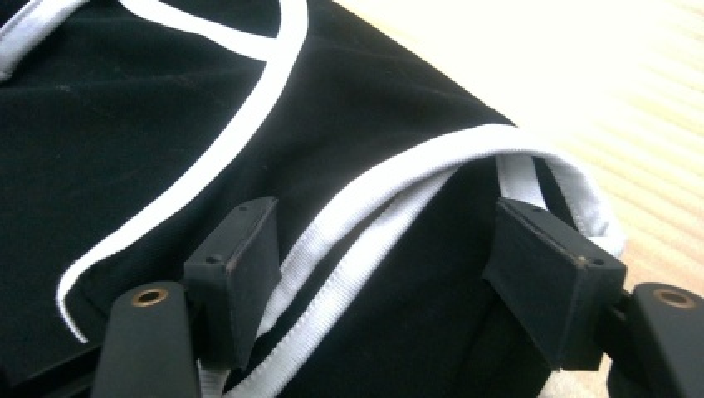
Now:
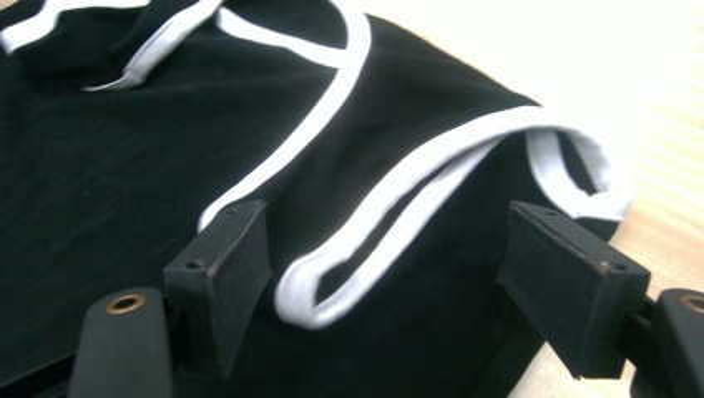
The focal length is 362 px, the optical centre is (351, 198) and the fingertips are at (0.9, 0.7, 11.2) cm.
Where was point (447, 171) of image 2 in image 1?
[404, 199]
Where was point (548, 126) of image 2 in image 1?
[524, 150]
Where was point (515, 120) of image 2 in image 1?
[486, 140]
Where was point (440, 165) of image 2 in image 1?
[398, 190]
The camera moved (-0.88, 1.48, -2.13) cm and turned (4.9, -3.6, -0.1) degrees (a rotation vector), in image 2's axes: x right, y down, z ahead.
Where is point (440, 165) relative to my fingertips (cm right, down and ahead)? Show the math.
Match in image 1: (398, 190)
Lens distortion: small
Without the rotation = (398, 190) rotated by (-4.9, 3.6, 0.1) degrees = (421, 221)
Shift in y = 221 - 165 = 56 px
Pixels from centre = 221 - 198 = 23 px
Depth = (focal length * move down - pixels from centre * move ahead) / shift = (362 * 1.48 - 23 * (-2.13)) / 56 = (535.76 - (-48.99)) / 56 = 584.75 / 56 = 10.4 cm
Right of the camera = (x - centre x) * depth / focal length = (440 - 351) * 10.4 / 362 = 2.6 cm
Down from the camera = (y - centre y) * depth / focal length = (165 - 198) * 10.4 / 362 = -0.9 cm
Offset = (right, down, depth) - fingertips = (2.6, -0.9, 10.4) - (0.9, 0.7, 11.2) = (1.7, -1.6, -0.8) cm
If I closed now, would that point be between the fingertips? no
